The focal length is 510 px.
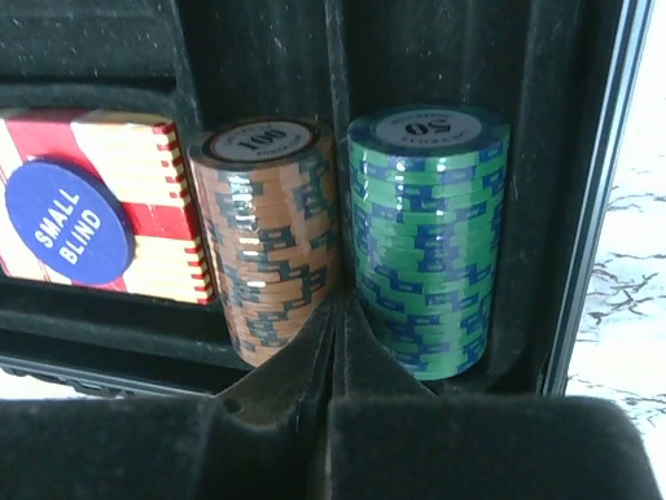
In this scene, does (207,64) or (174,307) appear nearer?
(207,64)

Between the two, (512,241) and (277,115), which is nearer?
(512,241)

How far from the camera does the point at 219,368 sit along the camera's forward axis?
0.18m

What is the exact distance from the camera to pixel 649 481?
0.099 ft

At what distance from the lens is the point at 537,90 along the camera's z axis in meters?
0.10

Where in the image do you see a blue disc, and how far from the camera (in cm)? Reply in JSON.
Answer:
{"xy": [69, 222], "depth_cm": 17.4}

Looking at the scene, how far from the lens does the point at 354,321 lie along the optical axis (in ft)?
0.39

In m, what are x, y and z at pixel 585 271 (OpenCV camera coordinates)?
(0.055, 0.005, 0.108)

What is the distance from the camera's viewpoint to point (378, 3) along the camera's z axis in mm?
123

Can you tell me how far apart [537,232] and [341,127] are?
56 millimetres

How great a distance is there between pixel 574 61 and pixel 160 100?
11.0 cm

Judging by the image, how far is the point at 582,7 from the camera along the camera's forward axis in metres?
0.09

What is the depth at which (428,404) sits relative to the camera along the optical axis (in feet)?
0.11

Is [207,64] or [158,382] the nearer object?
[207,64]

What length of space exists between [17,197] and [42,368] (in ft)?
0.21

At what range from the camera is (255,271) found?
0.14 meters

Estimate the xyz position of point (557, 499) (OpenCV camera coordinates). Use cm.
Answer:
(1.3, 1.5, 2.9)

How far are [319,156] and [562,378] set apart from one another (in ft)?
0.28
